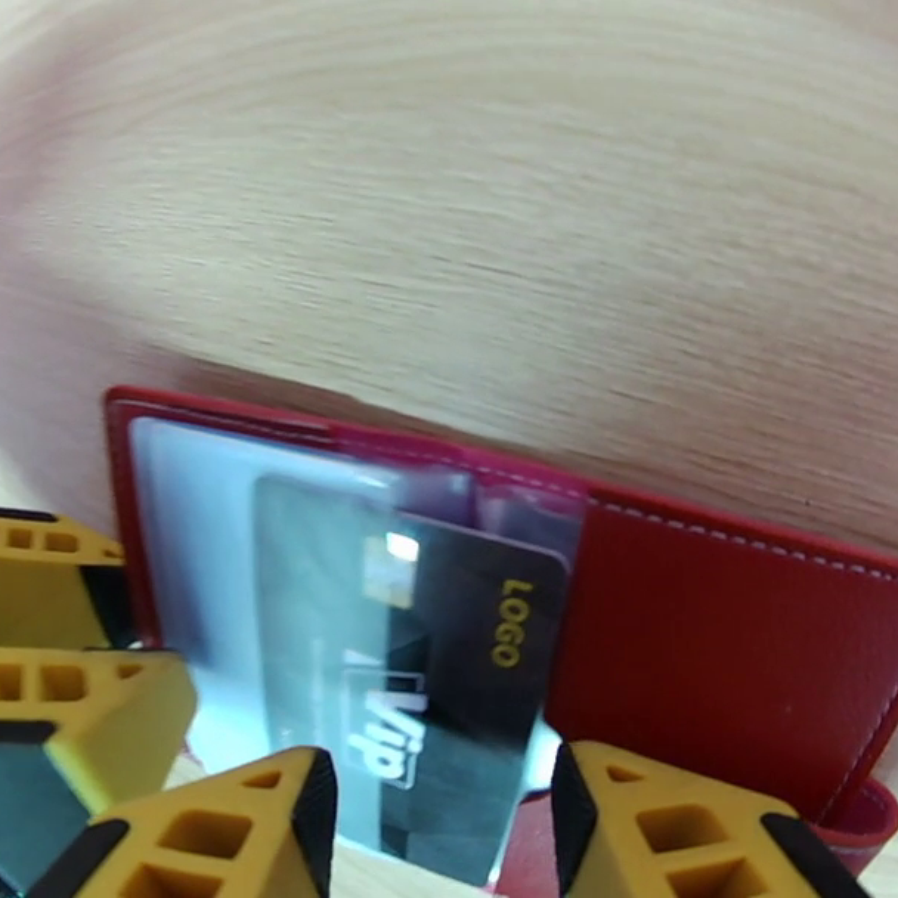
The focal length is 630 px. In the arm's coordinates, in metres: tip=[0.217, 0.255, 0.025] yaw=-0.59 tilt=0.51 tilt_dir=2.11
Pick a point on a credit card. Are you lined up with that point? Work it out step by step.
Credit card: pixel (460, 696)
Spot straight below the gripper: (478, 741)
Error right in the image ≈ -0.003 m
Error up in the image ≈ 0.009 m
Image right, in the arm's axes = (cos(yaw), sin(yaw)) = (cos(-0.59), sin(-0.59)) = (0.831, -0.556)
Image up, in the arm's axes = (-sin(yaw), cos(yaw)) = (0.556, 0.831)
Move = error right × image right + error up × image up = -0.003 × (0.831, -0.556) + 0.009 × (0.556, 0.831) = (0.003, 0.009) m
New position = tip + move = (0.217, 0.255) + (0.003, 0.009) = (0.220, 0.264) m
Distance to move = √(0.003² + 0.009²) = 0.009 m
Lined up (within 0.02 m)? 0.009 < 0.02, so yes
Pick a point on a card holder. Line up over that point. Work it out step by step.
Card holder: pixel (740, 652)
Spot straight below the gripper: (478, 741)
Error right in the image ≈ 0.039 m
Error up in the image ≈ 0.025 m
Image right, in the arm's axes = (cos(yaw), sin(yaw)) = (cos(-0.59), sin(-0.59)) = (0.831, -0.556)
Image up, in the arm's axes = (-sin(yaw), cos(yaw)) = (0.556, 0.831)
Move = error right × image right + error up × image up = 0.039 × (0.831, -0.556) + 0.025 × (0.556, 0.831) = (0.046, -0.001) m
New position = tip + move = (0.217, 0.255) + (0.046, -0.001) = (0.263, 0.254) m
Distance to move = √(0.046² + (-0.001)²) = 0.046 m
Lined up already (within 0.02 m)? 0.046 ≥ 0.02, so no
